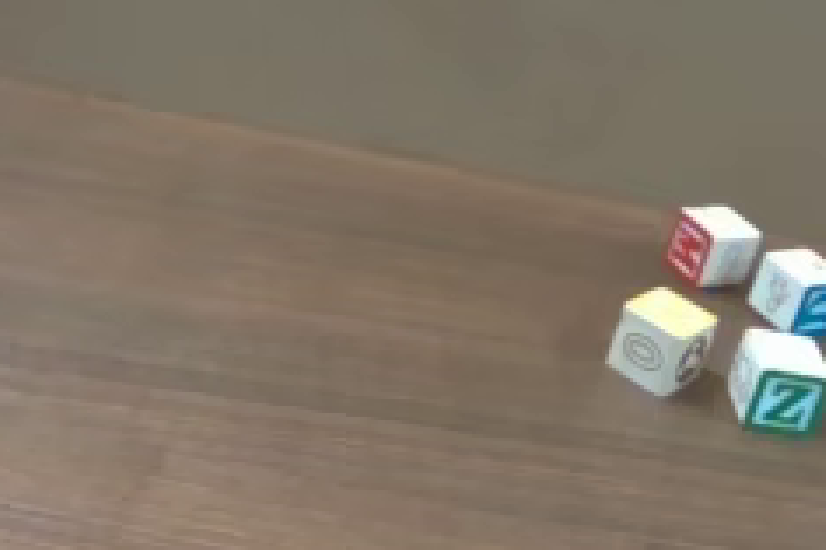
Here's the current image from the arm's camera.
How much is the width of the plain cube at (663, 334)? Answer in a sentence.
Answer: It's about 4 centimetres across.
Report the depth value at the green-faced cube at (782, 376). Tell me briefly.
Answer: Somewhere near 45 centimetres.
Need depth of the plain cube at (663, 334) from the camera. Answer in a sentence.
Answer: It's 46 centimetres away.
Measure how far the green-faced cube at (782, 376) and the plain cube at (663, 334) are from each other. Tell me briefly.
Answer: Best guess: 5 centimetres.
